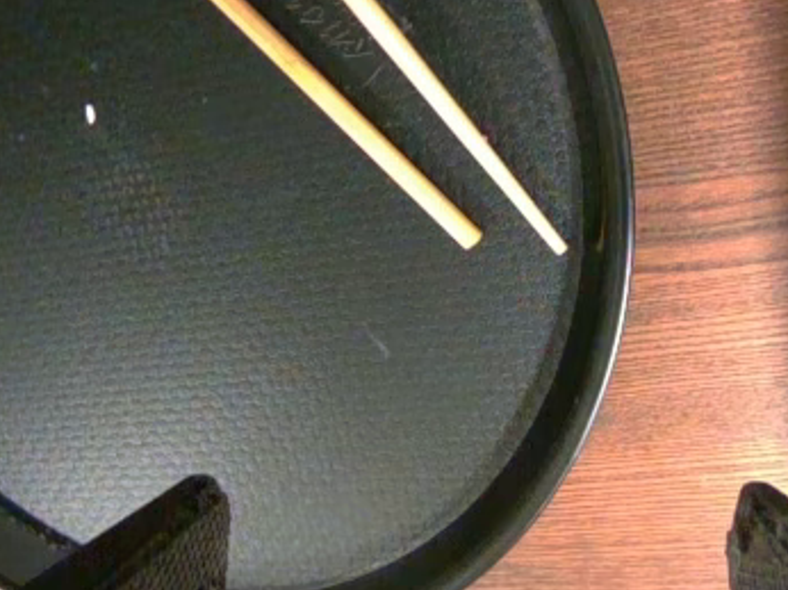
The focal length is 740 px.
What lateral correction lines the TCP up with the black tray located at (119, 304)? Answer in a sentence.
Lining my fingers up with the black tray located at (119, 304) takes a sideways move of 139 millimeters left.

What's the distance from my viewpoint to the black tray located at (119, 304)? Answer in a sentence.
From the lens, the black tray located at (119, 304) is about 288 millimeters away.

